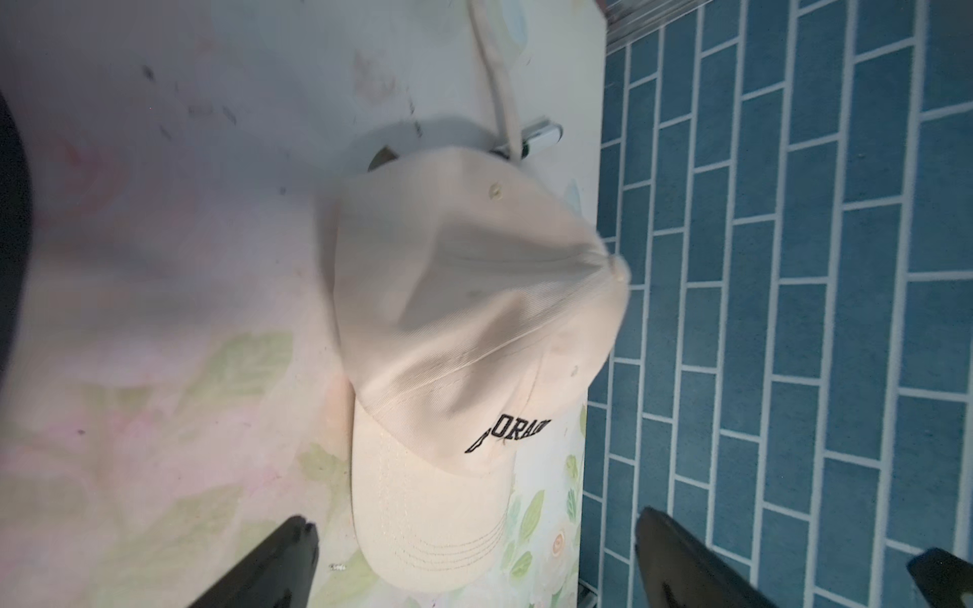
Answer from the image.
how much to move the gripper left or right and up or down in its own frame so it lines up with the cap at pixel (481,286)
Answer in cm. You'd move 0.3 cm right and 3.0 cm up.
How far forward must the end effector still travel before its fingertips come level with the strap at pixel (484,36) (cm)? Something like 25.6 cm.
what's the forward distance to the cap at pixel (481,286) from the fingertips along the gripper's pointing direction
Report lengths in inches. It's 3.6 in.
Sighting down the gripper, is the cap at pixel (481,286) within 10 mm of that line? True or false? False
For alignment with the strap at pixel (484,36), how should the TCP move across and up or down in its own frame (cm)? Go 0.7 cm right and 15.4 cm up.
